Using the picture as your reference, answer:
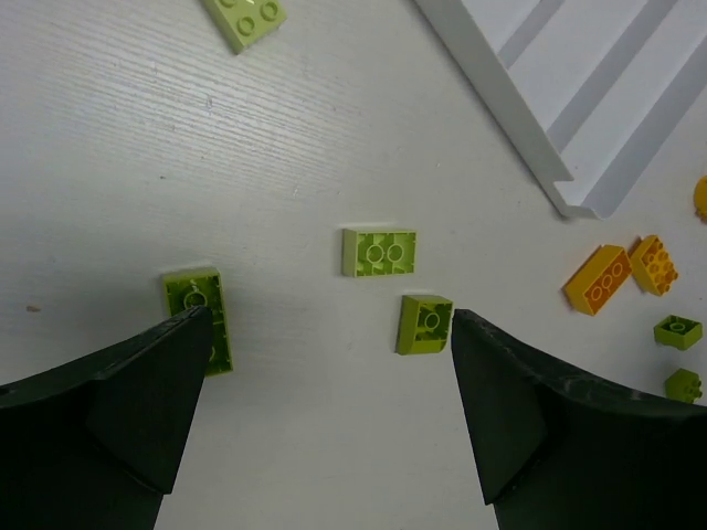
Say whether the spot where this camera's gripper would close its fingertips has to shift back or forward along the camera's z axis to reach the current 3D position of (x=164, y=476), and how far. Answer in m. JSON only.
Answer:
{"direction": "back", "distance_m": 0.037}

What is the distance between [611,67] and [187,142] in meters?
0.366

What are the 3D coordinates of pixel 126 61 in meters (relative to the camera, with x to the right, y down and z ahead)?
(-0.119, -0.113, 0.233)

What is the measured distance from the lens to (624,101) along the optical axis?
1.291 feet

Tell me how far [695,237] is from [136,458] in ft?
1.945

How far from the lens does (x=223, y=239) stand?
0.273 meters

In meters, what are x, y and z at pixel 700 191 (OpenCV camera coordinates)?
(0.383, -0.084, 0.462)

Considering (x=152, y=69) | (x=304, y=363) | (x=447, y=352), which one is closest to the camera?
(x=152, y=69)

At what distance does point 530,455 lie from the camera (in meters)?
0.085

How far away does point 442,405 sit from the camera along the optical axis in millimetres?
376

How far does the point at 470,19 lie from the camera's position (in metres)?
0.272

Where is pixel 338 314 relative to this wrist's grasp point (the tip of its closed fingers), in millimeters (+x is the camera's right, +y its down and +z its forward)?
(1, 16, 168)

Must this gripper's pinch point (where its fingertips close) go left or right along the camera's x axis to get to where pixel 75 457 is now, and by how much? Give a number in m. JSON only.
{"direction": "left", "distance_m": 0.042}

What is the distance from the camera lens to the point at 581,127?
0.378 meters

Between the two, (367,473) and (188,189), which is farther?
(367,473)

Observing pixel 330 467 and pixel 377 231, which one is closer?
pixel 377 231

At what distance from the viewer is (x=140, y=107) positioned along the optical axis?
0.240 metres

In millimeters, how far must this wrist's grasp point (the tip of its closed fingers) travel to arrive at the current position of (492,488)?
71

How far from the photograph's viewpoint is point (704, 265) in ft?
1.648

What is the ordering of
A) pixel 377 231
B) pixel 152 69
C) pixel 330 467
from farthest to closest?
pixel 330 467, pixel 377 231, pixel 152 69

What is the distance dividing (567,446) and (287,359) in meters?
0.252

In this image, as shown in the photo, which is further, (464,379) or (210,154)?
(210,154)

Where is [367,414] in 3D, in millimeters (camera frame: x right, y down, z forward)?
(18, 116, 345)

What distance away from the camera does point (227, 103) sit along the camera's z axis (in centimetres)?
25.8

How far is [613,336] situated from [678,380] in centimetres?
13.9

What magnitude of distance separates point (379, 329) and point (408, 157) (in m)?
0.131

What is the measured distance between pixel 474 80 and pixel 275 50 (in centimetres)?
14.9
